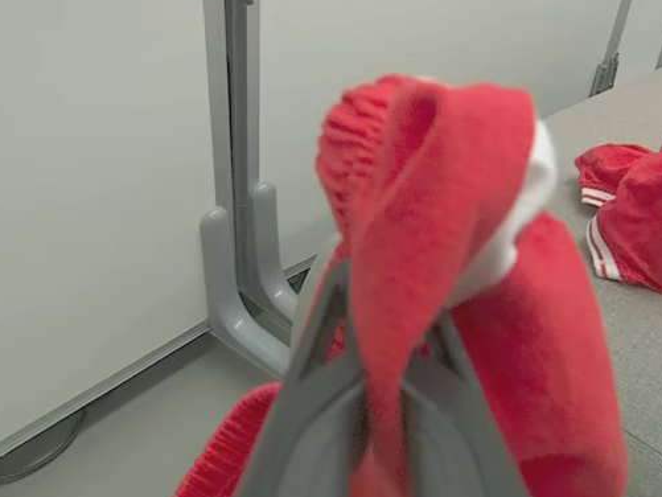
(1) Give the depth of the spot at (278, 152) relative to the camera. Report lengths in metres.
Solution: 0.819 meters.
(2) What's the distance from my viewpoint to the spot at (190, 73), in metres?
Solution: 0.669 meters.
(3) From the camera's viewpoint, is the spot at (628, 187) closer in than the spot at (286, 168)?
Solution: Yes.
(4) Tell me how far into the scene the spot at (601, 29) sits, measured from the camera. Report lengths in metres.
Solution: 1.343 meters.
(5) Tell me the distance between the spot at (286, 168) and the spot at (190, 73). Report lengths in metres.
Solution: 0.205 meters.
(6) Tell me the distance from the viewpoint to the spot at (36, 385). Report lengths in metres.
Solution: 0.700 meters.
